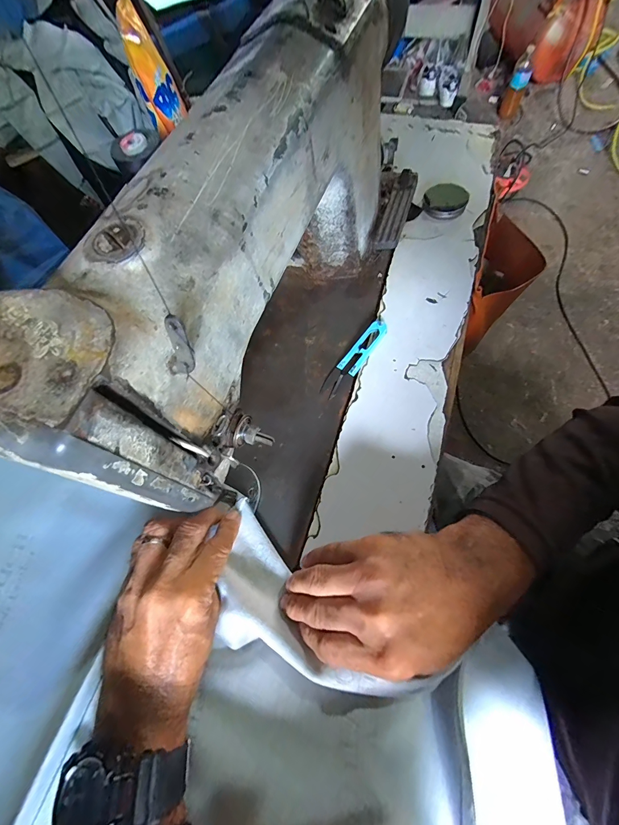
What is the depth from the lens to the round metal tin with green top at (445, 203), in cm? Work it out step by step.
Opposite edges: (422, 201), (468, 200)
Real span across the view ≈ 5.9 cm
Span in pixels = √((468 - 422)² + (201 - 200)²) = 46 px
Focal length ≈ 340 px
Depth = focal length · real span / span in pixels = 340 · 5.9 / 46 = 43.6 cm
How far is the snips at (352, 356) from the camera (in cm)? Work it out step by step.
Opposite edges: (382, 320), (321, 393)
Real span across the view ≈ 10.2 cm
Span in pixels = √((382 - 321)² + (393 - 320)²) = 95 px
Depth = focal length · real span / span in pixels = 340 · 10.2 / 95 = 36.5 cm
